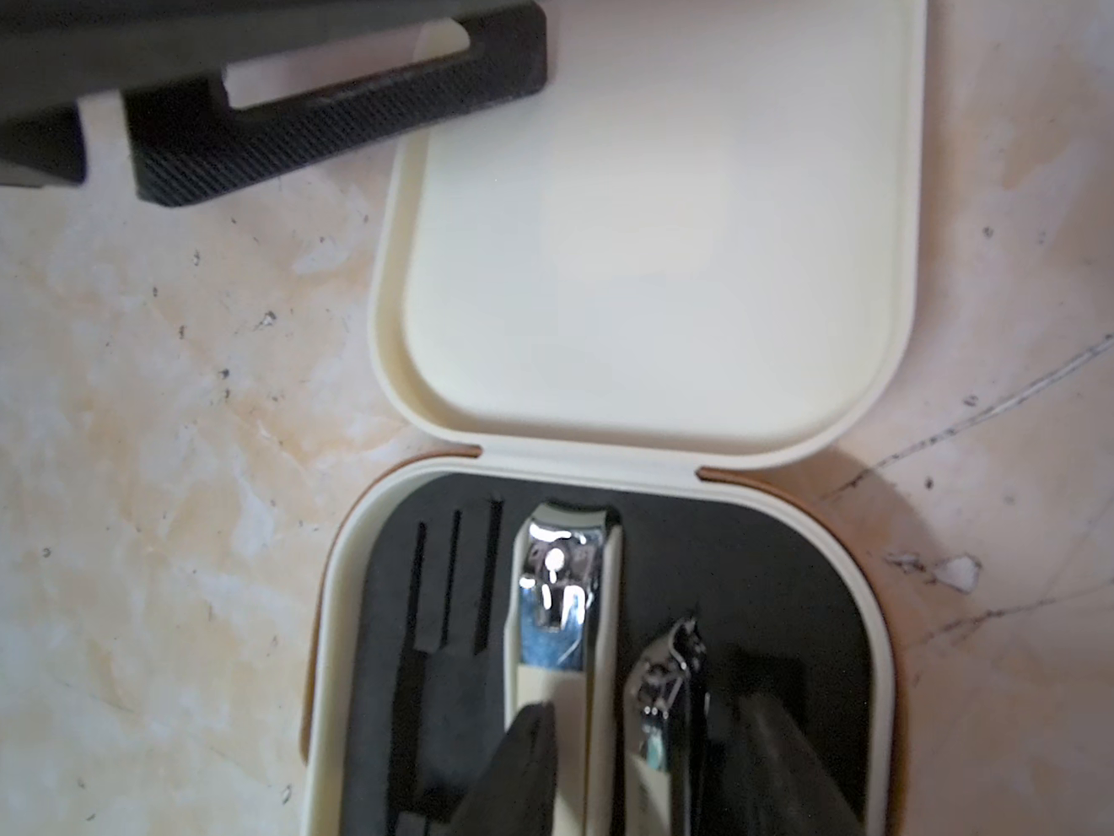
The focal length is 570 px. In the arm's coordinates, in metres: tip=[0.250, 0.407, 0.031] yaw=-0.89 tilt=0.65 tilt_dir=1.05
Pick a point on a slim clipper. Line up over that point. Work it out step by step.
Slim clipper: at (668, 686)
Spot straight below the gripper: (647, 744)
Error right in the image ≈ 0.004 m
Error up in the image ≈ 0.010 m
Image right, in the arm's axes = (cos(yaw), sin(yaw)) = (cos(-0.89), sin(-0.89)) = (0.629, -0.777)
Image up, in the arm's axes = (-sin(yaw), cos(yaw)) = (0.777, 0.629)
Move = error right × image right + error up × image up = 0.004 × (0.629, -0.777) + 0.010 × (0.777, 0.629) = (0.010, 0.003) m
Goal = tip + move = (0.250, 0.407) + (0.010, 0.003) = (0.260, 0.410) m
Distance to move = √(0.010² + 0.003²) = 0.010 m
Lined up before the move (within 0.02 m)? 0.010 < 0.02, so yes
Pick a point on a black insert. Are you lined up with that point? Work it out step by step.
Black insert: at (785, 562)
Spot straight below the gripper: (647, 744)
Error right in the image ≈ 0.025 m
Error up in the image ≈ 0.030 m
Image right, in the arm's axes = (cos(yaw), sin(yaw)) = (cos(-0.89), sin(-0.89)) = (0.629, -0.777)
Image up, in the arm's axes = (-sin(yaw), cos(yaw)) = (0.777, 0.629)
Move = error right × image right + error up × image up = 0.025 × (0.629, -0.777) + 0.030 × (0.777, 0.629) = (0.039, -0.001) m
Goal = tip + move = (0.250, 0.407) + (0.039, -0.001) = (0.289, 0.406) m
Distance to move = √(0.039² + (-0.001)²) = 0.039 m
Lined up (within 0.02 m)? 0.039 ≥ 0.02, so no
